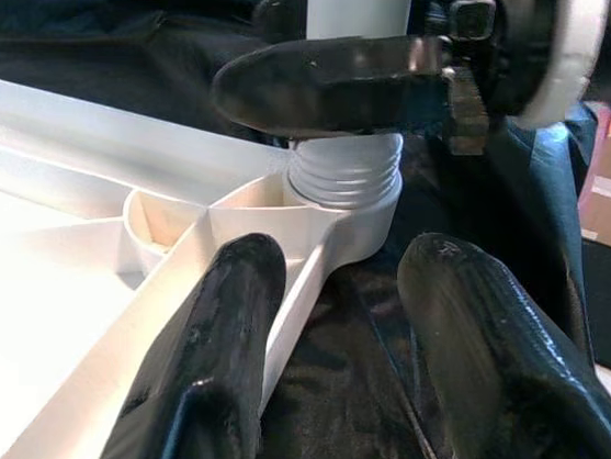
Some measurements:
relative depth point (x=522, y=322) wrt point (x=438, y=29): -61 millimeters
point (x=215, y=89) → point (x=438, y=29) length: 68 millimeters
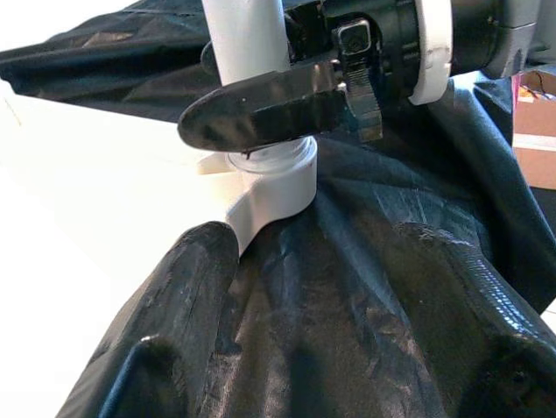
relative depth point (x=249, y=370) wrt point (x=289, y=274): -31 millimeters
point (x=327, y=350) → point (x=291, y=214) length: 80 millimeters
